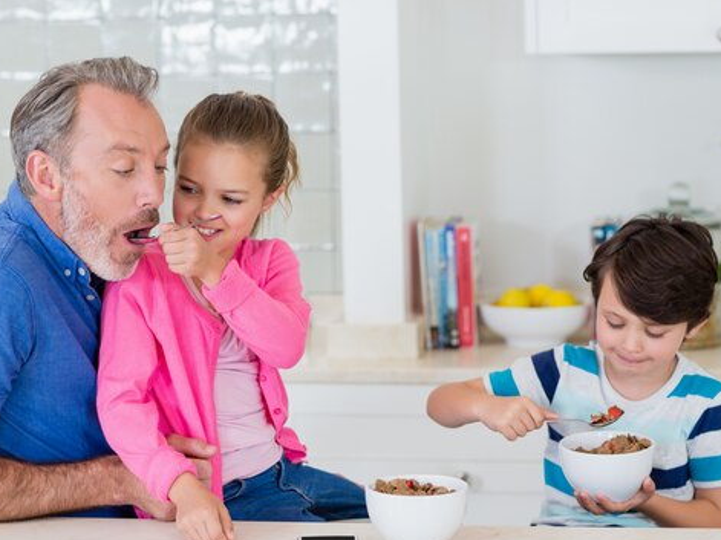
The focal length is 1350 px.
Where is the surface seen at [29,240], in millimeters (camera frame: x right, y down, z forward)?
(-486, -43, 1975)

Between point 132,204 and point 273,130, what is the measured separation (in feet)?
0.85

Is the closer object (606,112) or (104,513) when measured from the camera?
(104,513)

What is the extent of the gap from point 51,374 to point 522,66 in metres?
2.05

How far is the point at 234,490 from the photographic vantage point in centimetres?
212

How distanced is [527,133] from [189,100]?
936mm

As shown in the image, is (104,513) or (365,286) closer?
(104,513)

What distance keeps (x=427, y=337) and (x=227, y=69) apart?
0.96 metres

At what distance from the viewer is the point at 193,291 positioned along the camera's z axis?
2072 millimetres

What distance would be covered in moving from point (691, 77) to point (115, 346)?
2138mm

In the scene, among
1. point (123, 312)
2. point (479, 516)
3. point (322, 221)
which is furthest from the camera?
point (322, 221)

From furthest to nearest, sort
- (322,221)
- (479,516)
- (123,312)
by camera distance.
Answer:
(322,221) → (479,516) → (123,312)

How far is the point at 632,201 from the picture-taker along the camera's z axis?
3.65 m

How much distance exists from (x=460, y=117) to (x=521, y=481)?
3.46ft

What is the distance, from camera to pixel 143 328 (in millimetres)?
1972

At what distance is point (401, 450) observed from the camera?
3.18m

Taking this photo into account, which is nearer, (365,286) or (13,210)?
(13,210)

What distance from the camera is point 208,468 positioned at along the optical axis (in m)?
1.97

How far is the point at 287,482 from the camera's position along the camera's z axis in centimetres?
219

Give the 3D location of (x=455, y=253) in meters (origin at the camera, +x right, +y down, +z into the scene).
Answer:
(0.24, -0.04, 3.36)

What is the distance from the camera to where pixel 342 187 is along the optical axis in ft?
10.9

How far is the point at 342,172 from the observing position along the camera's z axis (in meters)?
3.31

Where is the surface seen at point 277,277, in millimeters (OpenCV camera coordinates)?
(-134, 12, 2184)
